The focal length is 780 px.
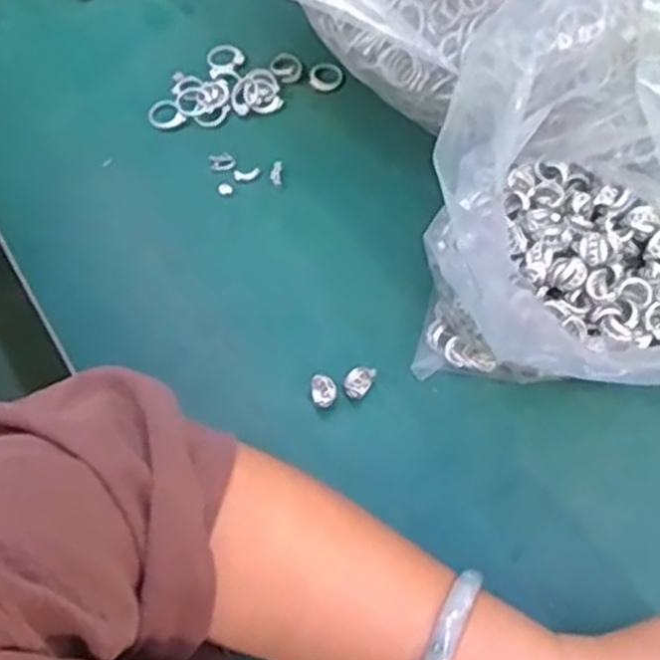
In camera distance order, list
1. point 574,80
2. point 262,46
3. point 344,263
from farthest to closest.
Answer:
point 262,46 → point 344,263 → point 574,80

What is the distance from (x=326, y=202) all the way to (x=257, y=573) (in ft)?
0.826

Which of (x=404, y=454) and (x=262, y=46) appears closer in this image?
(x=404, y=454)

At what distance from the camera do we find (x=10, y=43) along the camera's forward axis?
55.5 cm

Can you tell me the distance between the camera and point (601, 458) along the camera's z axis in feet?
1.366

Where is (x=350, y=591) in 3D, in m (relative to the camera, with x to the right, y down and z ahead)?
(0.009, 0.109, 0.322)

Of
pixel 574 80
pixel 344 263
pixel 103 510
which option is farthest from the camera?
pixel 344 263

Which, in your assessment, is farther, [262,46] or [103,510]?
[262,46]

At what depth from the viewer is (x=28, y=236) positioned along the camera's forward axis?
1.545ft

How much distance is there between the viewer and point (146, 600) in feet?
0.968

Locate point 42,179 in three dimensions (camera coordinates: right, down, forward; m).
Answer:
(-0.178, -0.093, 0.494)

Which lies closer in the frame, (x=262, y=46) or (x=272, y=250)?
(x=272, y=250)

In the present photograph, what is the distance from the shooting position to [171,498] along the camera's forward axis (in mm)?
302

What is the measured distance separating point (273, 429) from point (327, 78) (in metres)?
0.253

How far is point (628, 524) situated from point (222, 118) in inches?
13.77

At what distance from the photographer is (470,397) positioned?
432 mm

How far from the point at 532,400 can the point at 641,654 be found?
0.155 metres

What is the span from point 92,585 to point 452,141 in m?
0.278

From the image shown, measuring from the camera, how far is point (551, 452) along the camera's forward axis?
1.370 ft

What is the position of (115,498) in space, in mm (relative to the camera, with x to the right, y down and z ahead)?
(-81, 64, 297)

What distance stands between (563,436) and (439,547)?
0.304 ft

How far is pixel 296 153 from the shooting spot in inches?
20.05

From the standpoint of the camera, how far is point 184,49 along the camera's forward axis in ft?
1.828
